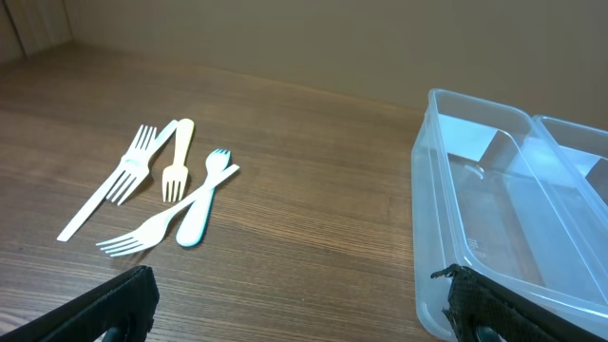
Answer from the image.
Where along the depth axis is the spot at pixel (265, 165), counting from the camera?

About 392 millimetres.

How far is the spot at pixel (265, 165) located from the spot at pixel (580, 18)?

About 536 millimetres.

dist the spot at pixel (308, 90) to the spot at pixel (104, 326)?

About 559 millimetres.

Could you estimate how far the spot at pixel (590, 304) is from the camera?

About 182 millimetres.

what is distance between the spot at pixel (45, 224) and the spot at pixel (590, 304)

About 417 millimetres.

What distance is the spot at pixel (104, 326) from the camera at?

About 72 millimetres.

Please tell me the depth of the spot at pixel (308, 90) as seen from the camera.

About 594 millimetres.

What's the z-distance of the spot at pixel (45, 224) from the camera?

About 276 millimetres.

